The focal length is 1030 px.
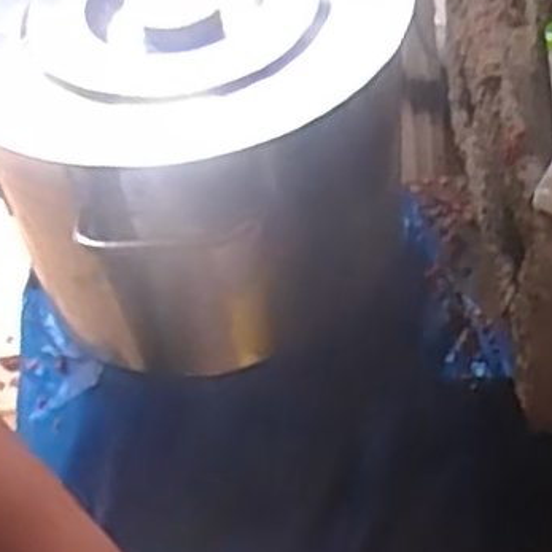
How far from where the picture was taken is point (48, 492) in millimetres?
413

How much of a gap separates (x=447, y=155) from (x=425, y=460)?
464 mm

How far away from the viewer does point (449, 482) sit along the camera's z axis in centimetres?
87.8

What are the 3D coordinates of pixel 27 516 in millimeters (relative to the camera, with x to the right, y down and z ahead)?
(-91, 88, 402)

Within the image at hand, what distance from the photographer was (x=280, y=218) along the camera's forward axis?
2.722ft

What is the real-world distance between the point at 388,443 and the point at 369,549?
93 millimetres

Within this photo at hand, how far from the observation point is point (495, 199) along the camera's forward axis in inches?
32.41

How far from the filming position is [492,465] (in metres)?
0.878

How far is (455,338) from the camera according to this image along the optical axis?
840 mm

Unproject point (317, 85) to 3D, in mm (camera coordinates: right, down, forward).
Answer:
(32, -147, 782)

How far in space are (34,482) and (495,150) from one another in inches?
18.97

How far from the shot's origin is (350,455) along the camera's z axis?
34.14 inches

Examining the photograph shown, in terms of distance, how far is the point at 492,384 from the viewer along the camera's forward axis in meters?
0.839

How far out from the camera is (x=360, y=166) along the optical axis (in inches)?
32.72

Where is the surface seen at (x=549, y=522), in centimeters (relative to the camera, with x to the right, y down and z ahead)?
(24.6, 22.0, 92.9)
